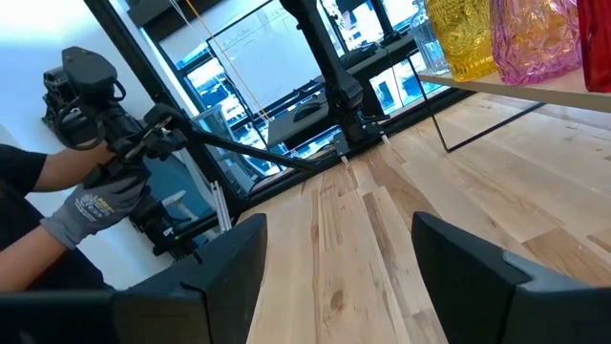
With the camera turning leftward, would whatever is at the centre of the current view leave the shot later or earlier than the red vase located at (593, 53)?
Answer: later
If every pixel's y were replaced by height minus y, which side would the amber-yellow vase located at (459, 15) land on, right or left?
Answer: right
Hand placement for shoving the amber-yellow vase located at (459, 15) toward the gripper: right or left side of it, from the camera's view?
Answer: right
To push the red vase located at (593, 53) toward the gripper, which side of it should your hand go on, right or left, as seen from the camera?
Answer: right
